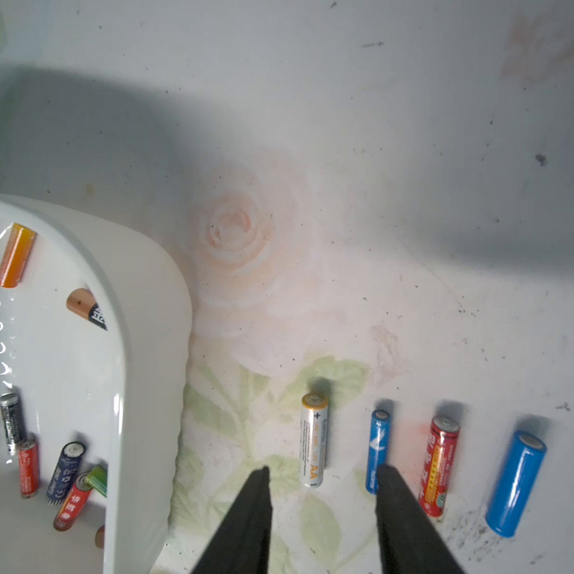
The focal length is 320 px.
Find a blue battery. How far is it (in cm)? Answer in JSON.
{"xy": [379, 433], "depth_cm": 16.9}
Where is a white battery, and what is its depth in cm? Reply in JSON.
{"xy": [312, 457], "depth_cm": 17.7}
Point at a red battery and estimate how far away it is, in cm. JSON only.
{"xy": [443, 437], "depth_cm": 16.0}
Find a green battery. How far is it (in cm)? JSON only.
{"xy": [98, 475], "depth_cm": 22.2}
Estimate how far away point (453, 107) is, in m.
0.14
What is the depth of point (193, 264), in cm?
18.1
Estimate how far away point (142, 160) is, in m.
0.18
